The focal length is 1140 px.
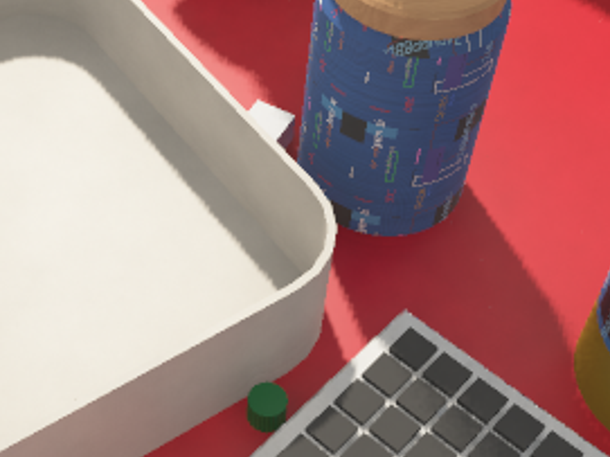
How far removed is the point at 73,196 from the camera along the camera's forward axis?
574mm

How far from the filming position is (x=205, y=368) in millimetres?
469

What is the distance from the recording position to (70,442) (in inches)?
17.37

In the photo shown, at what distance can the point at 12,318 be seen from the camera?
52.3cm

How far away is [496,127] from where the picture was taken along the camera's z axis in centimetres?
63.5

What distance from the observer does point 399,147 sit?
52.1 centimetres
